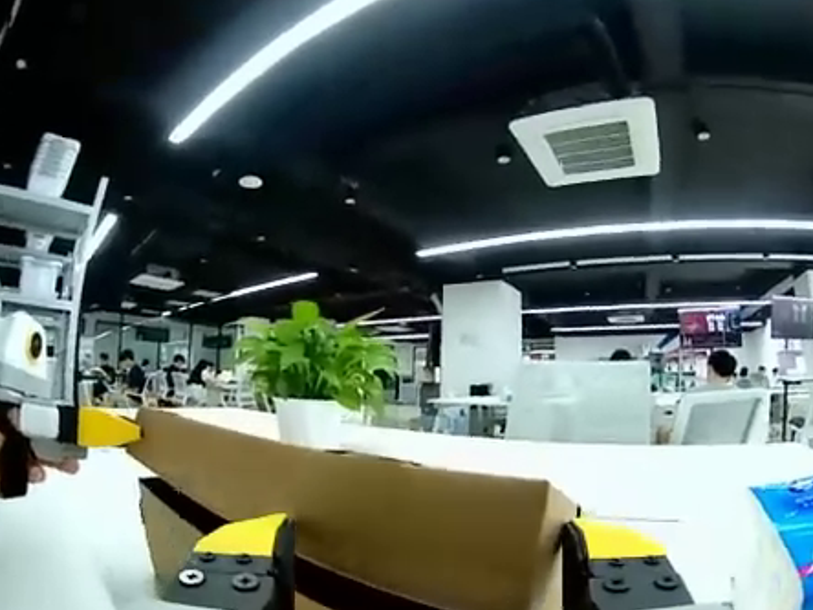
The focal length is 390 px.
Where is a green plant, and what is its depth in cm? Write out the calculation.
Location: (304, 356)
Edges: (311, 397), (323, 317)
Size in pixels = sqrt((323 - 311)^2 + (397 - 317)^2) = 81 px
Physical size ≈ 16.8 cm
Distance = focal length * physical size / size in pixels = 390 * 16.8 / 81 = 80.9 cm
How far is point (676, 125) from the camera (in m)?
1.90
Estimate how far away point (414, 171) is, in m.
2.98
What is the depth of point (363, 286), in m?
5.16
